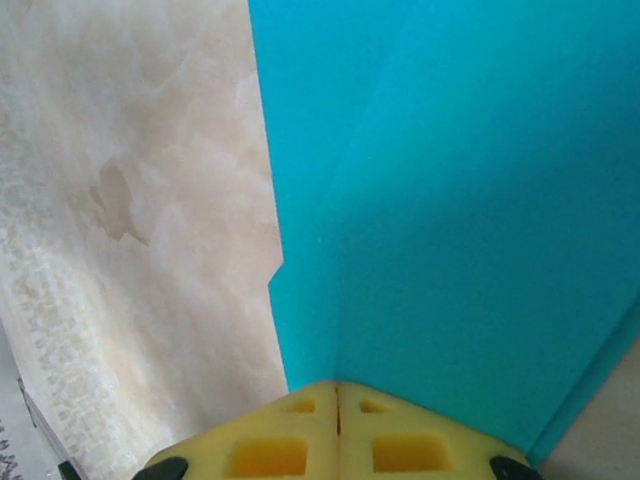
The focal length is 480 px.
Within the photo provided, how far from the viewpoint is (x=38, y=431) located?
2.215 feet

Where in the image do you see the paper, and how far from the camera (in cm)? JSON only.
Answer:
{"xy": [492, 175], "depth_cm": 5.8}

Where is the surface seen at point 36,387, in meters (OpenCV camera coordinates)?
(-0.299, 0.156, 0.510)

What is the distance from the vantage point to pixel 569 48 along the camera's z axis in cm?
4.7

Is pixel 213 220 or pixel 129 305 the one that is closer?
pixel 213 220

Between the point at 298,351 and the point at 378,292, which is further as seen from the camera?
the point at 298,351

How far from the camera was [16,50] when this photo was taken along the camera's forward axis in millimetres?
193

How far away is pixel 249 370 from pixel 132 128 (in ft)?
0.24

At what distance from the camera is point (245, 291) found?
0.365 feet

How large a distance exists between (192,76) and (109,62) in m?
0.04

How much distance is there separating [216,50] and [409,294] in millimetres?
59

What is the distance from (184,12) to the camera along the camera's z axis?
9.5 cm

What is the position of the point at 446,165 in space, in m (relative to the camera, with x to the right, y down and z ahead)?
(0.017, -0.010, 0.062)

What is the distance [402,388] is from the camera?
8.0 cm

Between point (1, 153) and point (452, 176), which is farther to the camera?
point (1, 153)

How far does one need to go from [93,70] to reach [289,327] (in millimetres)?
99

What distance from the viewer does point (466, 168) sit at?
0.06m

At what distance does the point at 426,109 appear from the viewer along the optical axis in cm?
6.1
